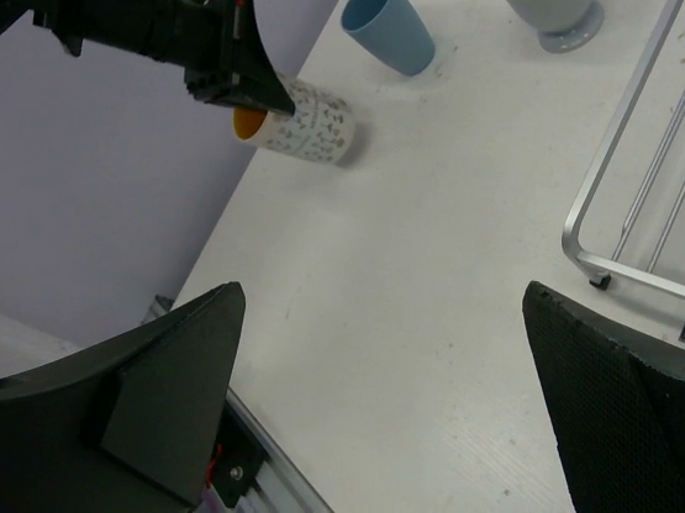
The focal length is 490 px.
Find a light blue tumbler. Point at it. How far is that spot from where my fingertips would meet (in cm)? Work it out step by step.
Where the fingertips would meet: at (380, 283), depth ~ 14.9 cm
Light blue tumbler: at (381, 20), depth ~ 52.4 cm
Forward = object depth - fingertip depth = 52.4 - 14.9 = 37.5 cm
Right of the fingertips ~ -0.2 cm
Down from the fingertips ~ -23.9 cm
Total distance = sqrt(forward**2 + right**2 + down**2) = sqrt(37.5**2 + (-0.2)**2 + (-23.9)**2) = 44.5 cm
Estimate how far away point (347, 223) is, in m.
0.58
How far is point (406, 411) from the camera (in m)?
0.44
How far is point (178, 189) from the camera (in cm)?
76.5
